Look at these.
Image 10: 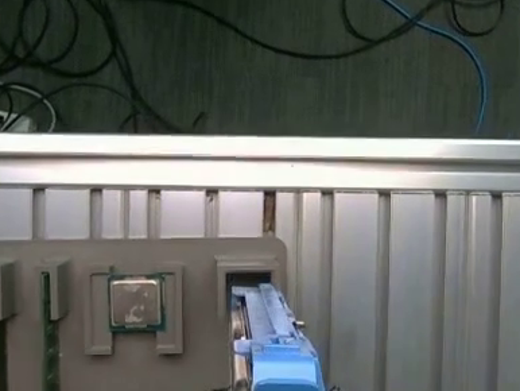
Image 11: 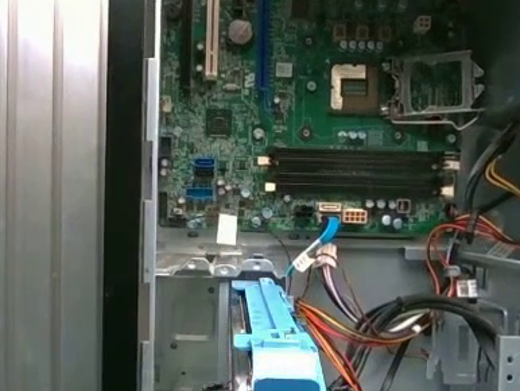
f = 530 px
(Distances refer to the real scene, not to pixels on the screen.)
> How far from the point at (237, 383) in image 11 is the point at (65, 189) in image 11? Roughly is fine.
Measured in 3D, the distance from the point at (65, 189) in image 11 to the point at (237, 383) in image 11 is 13 inches.
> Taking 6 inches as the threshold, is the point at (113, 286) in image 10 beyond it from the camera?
Yes.
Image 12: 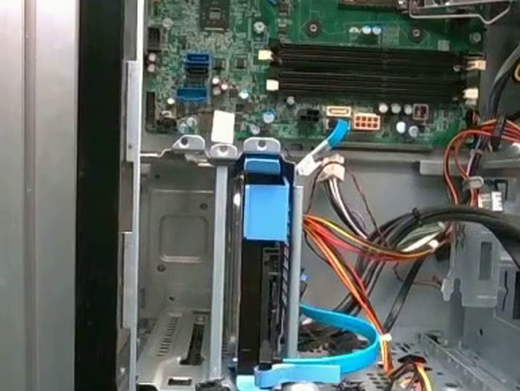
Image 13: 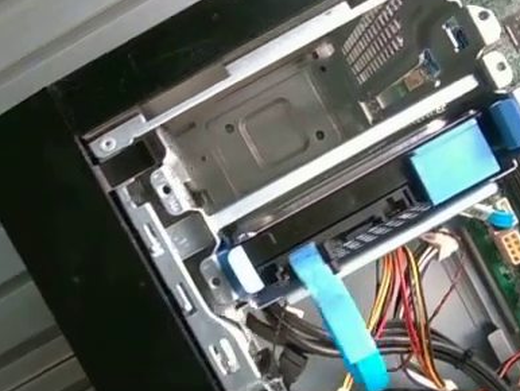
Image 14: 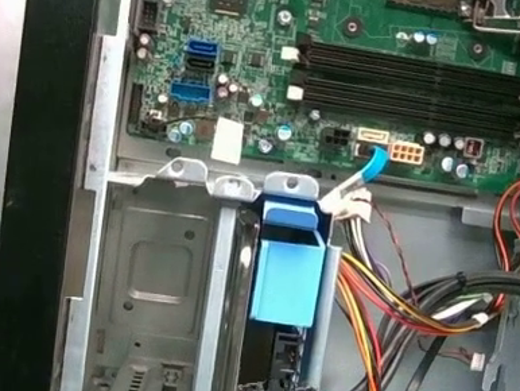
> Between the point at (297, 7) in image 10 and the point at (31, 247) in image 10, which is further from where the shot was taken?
Of the pair the point at (31, 247) in image 10 and the point at (297, 7) in image 10, the one farther out is the point at (297, 7) in image 10.
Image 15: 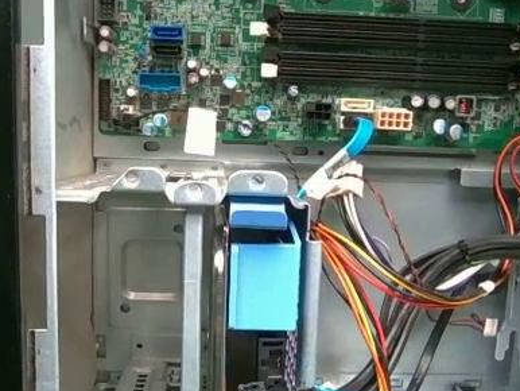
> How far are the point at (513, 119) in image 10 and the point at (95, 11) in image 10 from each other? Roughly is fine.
The point at (513, 119) in image 10 and the point at (95, 11) in image 10 sit about 38 inches from each other.
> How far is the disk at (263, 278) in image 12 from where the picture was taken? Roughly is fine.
From the look of it, the disk at (263, 278) in image 12 is 10 inches from the camera.
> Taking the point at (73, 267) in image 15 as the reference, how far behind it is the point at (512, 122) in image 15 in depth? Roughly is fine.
The offset in depth of the point at (512, 122) in image 15 relative to the point at (73, 267) in image 15 is 2 inches.
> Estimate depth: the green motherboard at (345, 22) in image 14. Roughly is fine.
The z-distance from the camera to the green motherboard at (345, 22) in image 14 is 12 inches.
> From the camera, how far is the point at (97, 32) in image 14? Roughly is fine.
The z-distance from the camera to the point at (97, 32) in image 14 is 6 inches.
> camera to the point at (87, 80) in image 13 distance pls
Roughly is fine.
The photo places the point at (87, 80) in image 13 at a depth of 7 inches.
